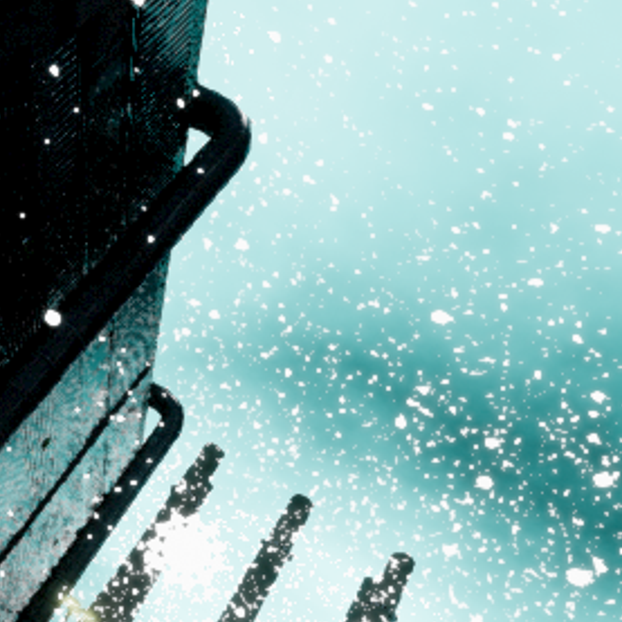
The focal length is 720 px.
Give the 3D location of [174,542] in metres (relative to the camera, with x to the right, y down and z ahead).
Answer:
(-0.21, 0.36, 1.06)

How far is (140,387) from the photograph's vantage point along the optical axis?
25.5 meters

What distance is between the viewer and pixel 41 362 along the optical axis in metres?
12.4

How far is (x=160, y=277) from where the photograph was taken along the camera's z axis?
72.5 feet

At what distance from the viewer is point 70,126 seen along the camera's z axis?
42.7ft

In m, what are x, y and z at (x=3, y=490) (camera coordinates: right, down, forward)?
(-8.35, 4.83, 17.78)

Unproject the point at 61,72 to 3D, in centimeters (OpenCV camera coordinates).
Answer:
(-422, -391, 1199)

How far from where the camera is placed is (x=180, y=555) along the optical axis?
3.44ft

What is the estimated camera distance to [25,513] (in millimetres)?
20424

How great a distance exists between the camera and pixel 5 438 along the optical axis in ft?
38.2

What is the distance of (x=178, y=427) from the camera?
27.7 metres

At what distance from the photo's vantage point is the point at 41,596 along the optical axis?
21987 millimetres
